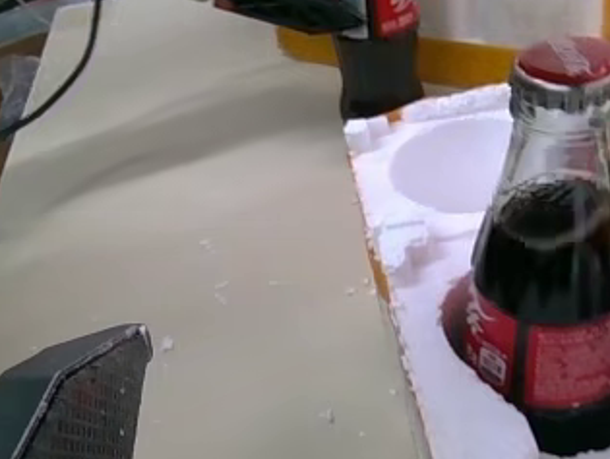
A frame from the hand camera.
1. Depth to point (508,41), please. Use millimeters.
Estimated at 498 mm.
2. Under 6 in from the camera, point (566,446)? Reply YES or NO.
NO
